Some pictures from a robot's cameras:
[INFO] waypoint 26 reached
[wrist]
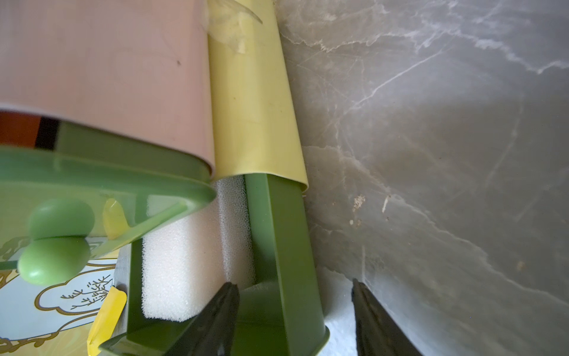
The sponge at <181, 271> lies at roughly 0.12m from the camera.
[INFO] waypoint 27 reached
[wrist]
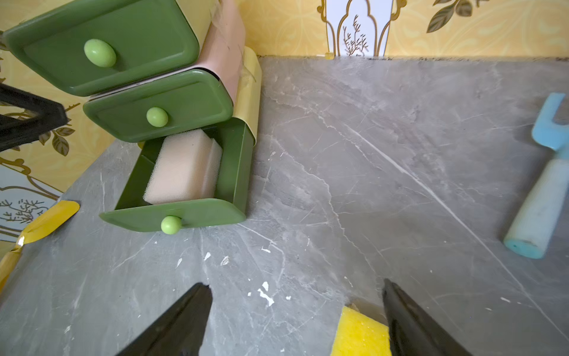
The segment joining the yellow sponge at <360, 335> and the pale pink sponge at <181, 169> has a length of 0.29m.
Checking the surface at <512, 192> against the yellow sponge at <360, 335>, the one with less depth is the yellow sponge at <360, 335>.
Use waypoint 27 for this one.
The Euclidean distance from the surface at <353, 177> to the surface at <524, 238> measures 0.17m.
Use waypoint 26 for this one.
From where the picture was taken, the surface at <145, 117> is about 0.06m away.
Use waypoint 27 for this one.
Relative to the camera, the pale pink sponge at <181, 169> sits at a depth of 0.29m.
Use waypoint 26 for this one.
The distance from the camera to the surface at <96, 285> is 0.41m.
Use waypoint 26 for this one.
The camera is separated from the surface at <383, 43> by 0.14m.
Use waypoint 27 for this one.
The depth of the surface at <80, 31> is 0.19m.
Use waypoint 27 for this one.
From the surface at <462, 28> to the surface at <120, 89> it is 0.53m.
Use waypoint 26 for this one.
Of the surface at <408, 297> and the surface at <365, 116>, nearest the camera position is the surface at <408, 297>.
